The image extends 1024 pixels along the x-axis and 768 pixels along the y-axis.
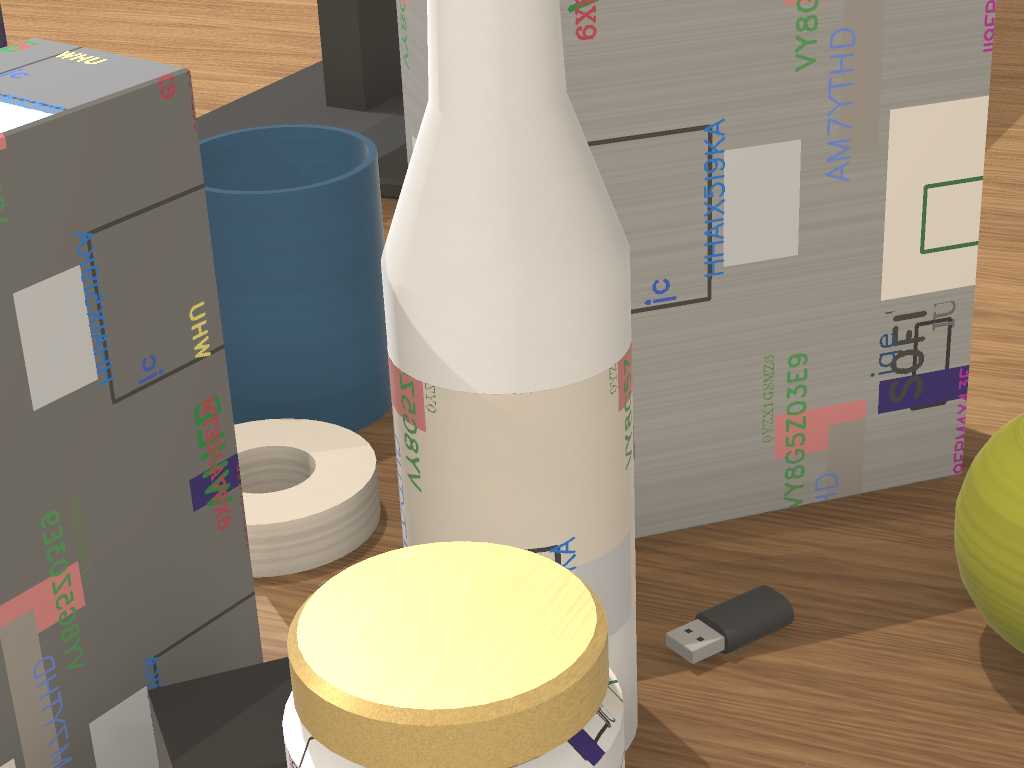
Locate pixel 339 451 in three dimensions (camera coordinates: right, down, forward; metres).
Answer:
(-0.057, 0.022, 0.612)

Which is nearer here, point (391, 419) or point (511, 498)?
point (511, 498)

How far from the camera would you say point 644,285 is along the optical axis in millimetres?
552

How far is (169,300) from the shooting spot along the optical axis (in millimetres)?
456

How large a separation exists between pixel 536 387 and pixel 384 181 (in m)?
0.46

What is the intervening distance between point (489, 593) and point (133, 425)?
14.0 cm

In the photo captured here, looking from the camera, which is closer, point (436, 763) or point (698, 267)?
point (436, 763)

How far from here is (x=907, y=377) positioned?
0.59 meters

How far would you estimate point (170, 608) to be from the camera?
1.582 ft

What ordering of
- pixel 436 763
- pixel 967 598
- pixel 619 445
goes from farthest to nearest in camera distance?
pixel 967 598 > pixel 619 445 > pixel 436 763

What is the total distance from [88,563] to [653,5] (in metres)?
0.22

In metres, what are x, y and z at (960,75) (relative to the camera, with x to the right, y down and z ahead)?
(0.134, -0.092, 0.554)

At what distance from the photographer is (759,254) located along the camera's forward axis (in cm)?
56.0

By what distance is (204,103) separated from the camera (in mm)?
1025

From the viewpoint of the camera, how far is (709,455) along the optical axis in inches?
23.02

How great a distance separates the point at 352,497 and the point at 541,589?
240 millimetres

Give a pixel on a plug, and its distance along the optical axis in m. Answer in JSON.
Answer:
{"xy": [732, 624], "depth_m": 0.529}

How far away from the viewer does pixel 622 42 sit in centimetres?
51.8
